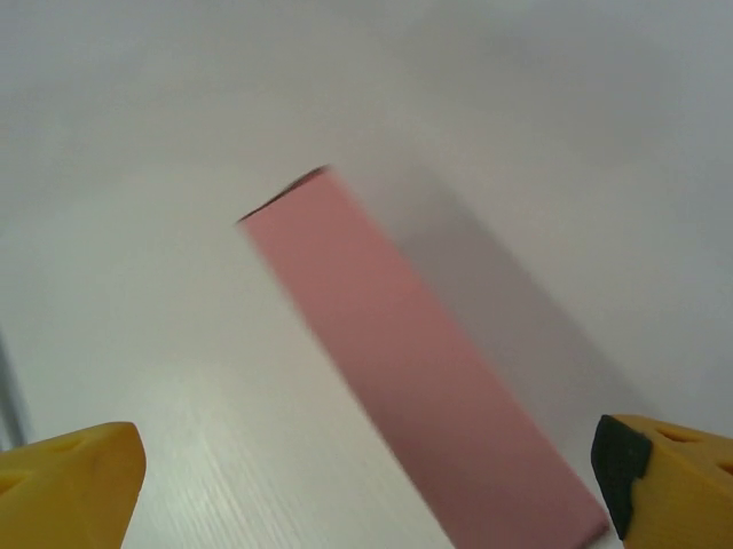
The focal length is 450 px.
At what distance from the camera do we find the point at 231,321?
10.52 inches

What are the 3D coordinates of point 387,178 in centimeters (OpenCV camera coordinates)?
(1.2, -6.0, 28.4)

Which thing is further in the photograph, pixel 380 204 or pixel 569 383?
pixel 380 204

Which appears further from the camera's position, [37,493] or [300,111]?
[300,111]

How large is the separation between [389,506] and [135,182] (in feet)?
0.877

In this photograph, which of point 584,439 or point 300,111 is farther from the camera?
point 300,111

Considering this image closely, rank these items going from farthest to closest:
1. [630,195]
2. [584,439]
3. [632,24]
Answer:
1. [632,24]
2. [630,195]
3. [584,439]

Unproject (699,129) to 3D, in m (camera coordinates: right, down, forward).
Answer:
(0.197, -0.086, 0.264)

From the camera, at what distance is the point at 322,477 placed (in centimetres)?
23.1

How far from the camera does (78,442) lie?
8.0 centimetres

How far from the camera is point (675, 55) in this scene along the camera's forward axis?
28.3cm

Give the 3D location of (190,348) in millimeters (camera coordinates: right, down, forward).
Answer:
(-106, 44, 266)

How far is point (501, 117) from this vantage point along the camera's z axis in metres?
0.287

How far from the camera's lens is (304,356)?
0.254 meters

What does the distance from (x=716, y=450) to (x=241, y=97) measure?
1.090 ft

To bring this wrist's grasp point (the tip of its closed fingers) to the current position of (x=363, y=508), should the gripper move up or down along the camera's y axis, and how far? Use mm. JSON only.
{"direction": "down", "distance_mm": 82}

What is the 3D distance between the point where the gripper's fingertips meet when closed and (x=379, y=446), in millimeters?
149

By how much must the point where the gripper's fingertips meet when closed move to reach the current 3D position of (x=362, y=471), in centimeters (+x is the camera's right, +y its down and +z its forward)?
(-0.4, 6.6, 13.5)

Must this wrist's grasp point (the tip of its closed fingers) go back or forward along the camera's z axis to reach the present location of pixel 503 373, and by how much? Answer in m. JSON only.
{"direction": "forward", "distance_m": 0.141}

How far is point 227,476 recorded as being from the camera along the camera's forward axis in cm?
23.8

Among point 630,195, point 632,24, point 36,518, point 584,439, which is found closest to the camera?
point 36,518

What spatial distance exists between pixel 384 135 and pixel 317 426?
0.186 metres

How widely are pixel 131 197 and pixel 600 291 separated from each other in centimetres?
30.5

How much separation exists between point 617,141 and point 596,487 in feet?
0.644

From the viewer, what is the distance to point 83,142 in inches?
13.10

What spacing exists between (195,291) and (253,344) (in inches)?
2.12

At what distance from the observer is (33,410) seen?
26.8cm
